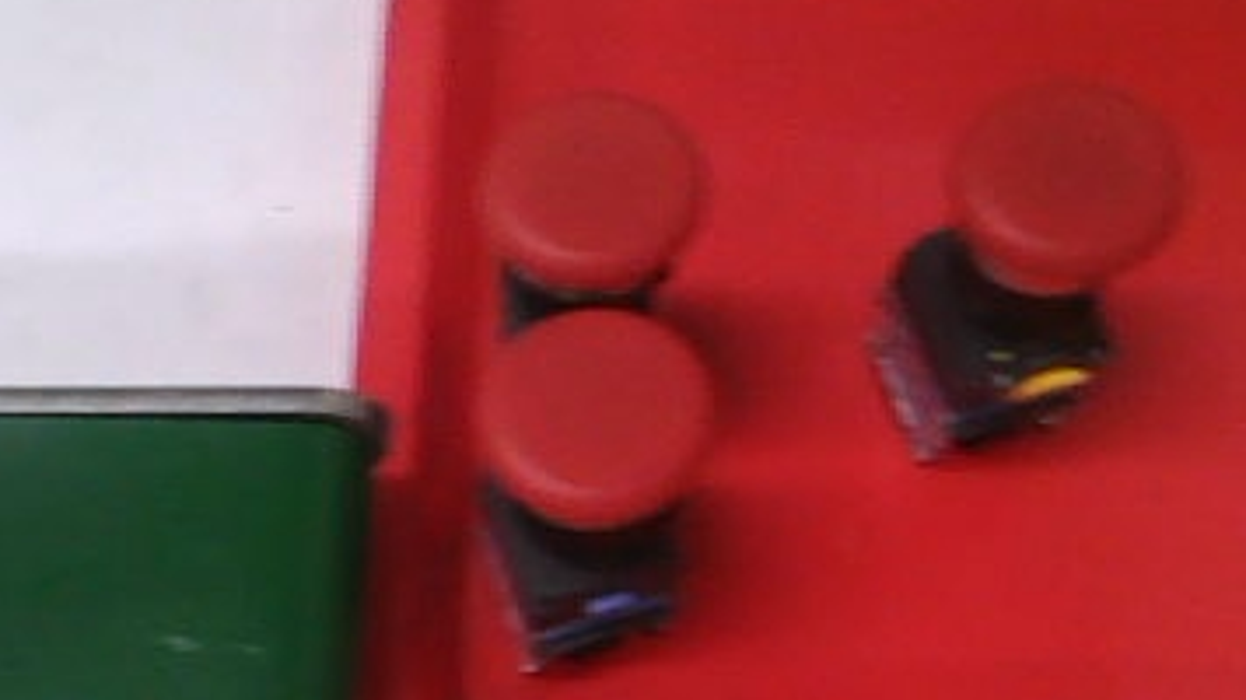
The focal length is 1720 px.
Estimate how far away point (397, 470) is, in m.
0.319
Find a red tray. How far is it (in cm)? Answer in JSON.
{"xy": [1240, 607], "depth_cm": 33.4}
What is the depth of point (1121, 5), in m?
0.392
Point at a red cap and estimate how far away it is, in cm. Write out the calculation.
Pixel: (593, 397)
Edges: (481, 420), (712, 420)
Apparent span = 712 - 481 = 231 px
Actual span ≈ 3.6 cm
Depth = focal length · actual span / apparent span = 1720 · 3.6 / 231 = 26.8 cm
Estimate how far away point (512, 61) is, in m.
0.393
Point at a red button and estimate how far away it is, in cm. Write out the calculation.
Pixel: (1069, 180)
Edges: (964, 237), (1168, 127)
Apparent span = √((1168 - 964)² + (237 - 127)²) = 232 px
Actual span ≈ 3.8 cm
Depth = focal length · actual span / apparent span = 1720 · 3.8 / 232 = 28.2 cm
